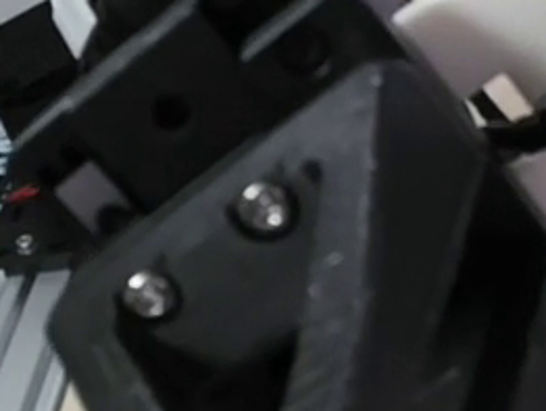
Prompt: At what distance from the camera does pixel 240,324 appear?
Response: 14.4 centimetres

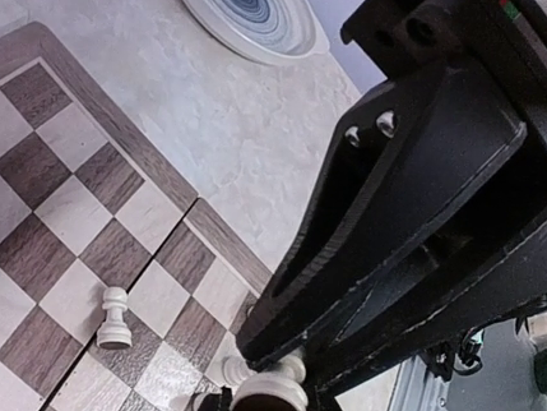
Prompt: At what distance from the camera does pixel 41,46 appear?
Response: 21.5 centimetres

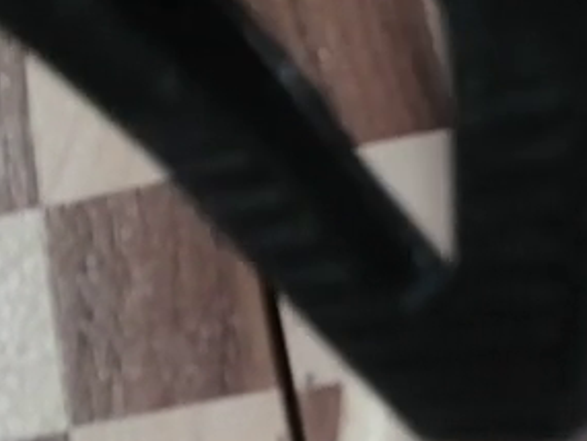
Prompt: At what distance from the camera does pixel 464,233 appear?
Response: 7.1 centimetres

